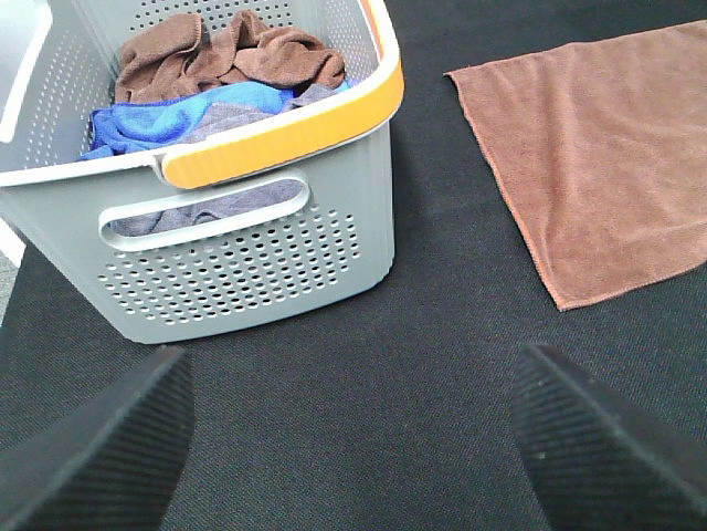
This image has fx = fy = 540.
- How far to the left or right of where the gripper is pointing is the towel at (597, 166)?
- Maybe 22.4 centimeters right.
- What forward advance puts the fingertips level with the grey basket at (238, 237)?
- Approximately 21.7 centimeters.
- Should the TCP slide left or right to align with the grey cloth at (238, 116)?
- Hmm, left.
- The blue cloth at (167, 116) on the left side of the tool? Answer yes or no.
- yes
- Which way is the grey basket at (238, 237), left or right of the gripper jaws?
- Should be left.
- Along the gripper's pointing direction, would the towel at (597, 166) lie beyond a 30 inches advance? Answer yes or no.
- no
